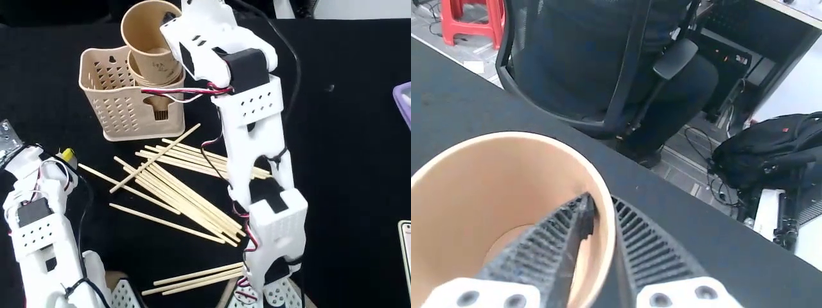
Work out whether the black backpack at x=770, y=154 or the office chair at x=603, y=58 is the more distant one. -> black backpack
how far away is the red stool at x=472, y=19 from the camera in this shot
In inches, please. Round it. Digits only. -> 61
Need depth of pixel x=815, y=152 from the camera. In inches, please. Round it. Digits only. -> 29
